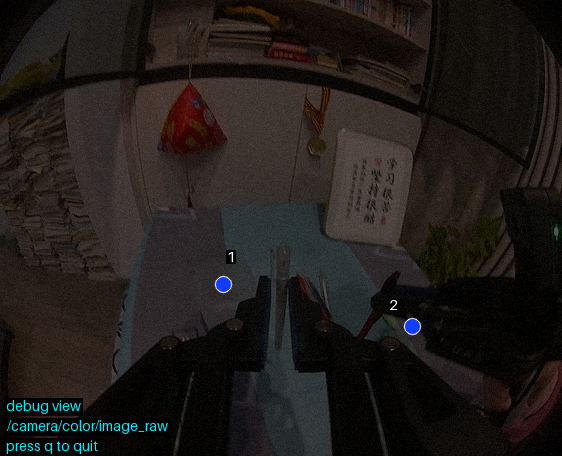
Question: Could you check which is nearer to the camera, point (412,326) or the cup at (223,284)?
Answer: The cup at (223,284).

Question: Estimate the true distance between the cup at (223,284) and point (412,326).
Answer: 12.7 inches.

